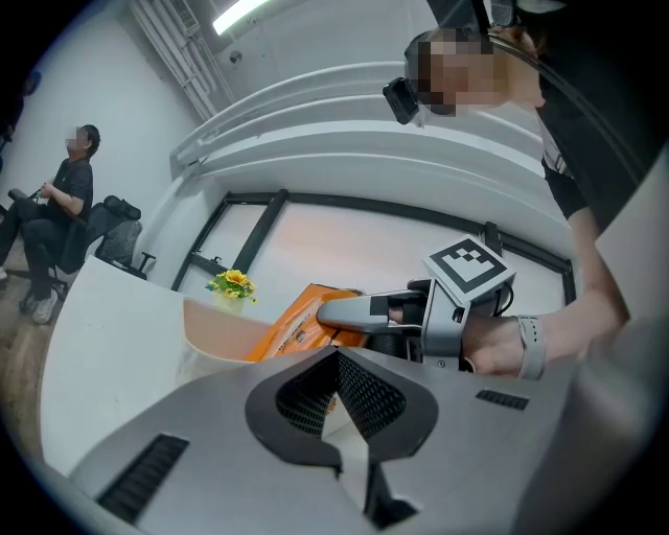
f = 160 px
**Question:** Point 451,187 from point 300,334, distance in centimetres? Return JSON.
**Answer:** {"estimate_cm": 109.7}

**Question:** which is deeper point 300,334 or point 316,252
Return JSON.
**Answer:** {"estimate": "point 316,252"}

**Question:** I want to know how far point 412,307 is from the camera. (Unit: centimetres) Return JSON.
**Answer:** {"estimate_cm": 13.7}

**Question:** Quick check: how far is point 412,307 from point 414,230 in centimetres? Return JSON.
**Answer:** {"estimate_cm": 102.7}

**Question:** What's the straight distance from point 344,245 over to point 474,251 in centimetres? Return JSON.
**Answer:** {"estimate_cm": 96.5}

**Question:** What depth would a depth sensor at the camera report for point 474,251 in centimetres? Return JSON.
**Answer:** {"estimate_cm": 13.5}

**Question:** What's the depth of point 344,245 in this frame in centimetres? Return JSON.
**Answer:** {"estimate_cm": 108.6}

